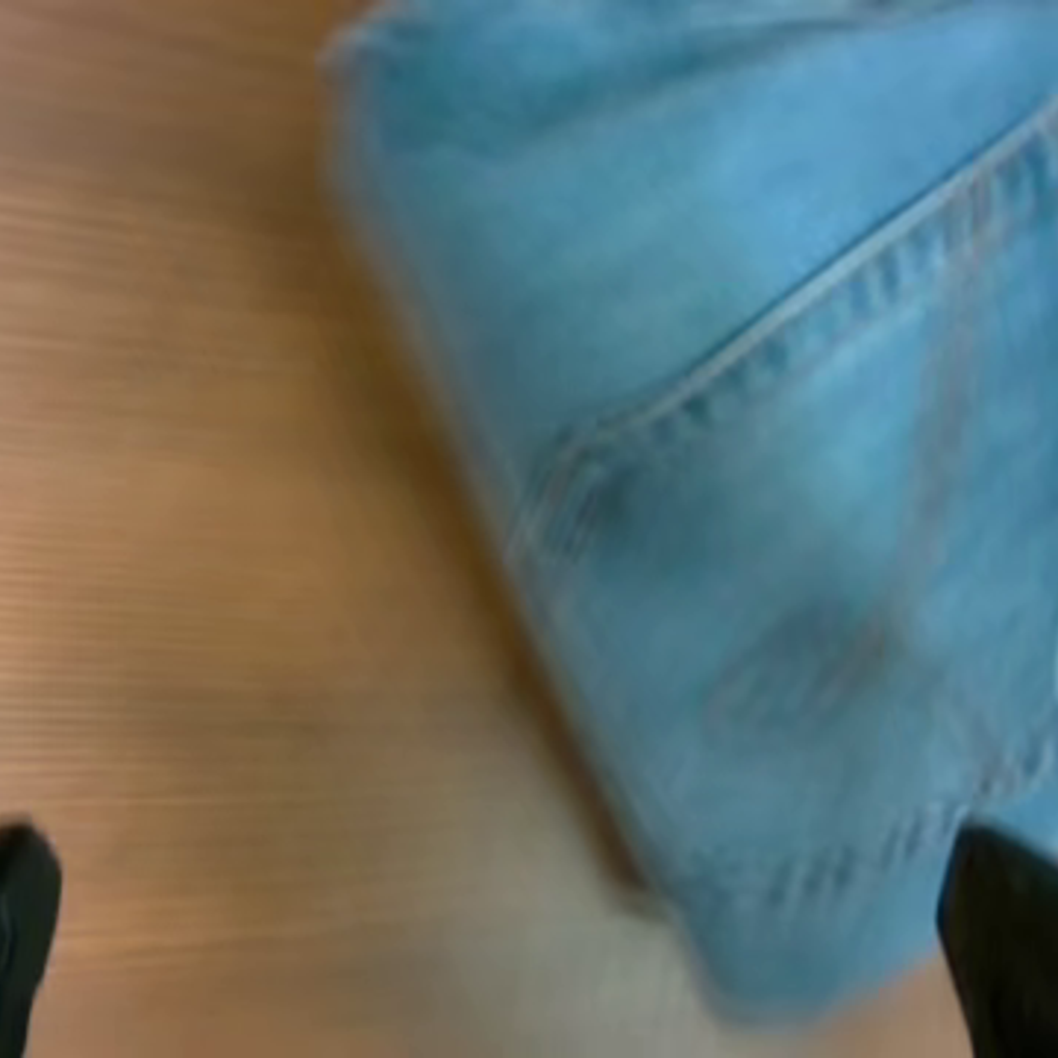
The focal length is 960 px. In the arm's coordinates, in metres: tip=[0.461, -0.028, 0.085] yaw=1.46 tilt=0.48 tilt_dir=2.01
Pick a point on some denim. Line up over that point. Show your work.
Denim: pixel (897, 283)
Where the gripper would land: (289, 606)
Error right in the picture: about 0.140 m
Error up in the picture: about 0.064 m
Picture right, in the arm's axes = (cos(yaw), sin(yaw)) = (cos(1.46), sin(1.46)) = (0.111, 0.994)
Picture up, in the arm's axes = (-sin(yaw), cos(yaw)) = (-0.994, 0.111)
Move = error right * picture right + error up * picture up = 0.140 * (0.111, 0.994) + 0.064 * (-0.994, 0.111) = (-0.048, 0.146) m
New position = tip + move = (0.461, -0.028) + (-0.048, 0.146) = (0.413, 0.118) m
Distance to move = sqrt((-0.048)^2 + 0.146^2) = 0.154 m
Lined up before the move (within 0.02 m)? 0.154 >= 0.02, so no
